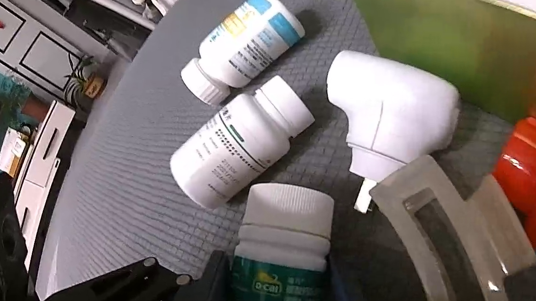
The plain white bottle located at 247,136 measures 1.7 inches across.
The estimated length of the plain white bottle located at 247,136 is 3.3 inches.
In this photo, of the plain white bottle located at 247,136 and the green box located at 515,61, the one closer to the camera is the green box.
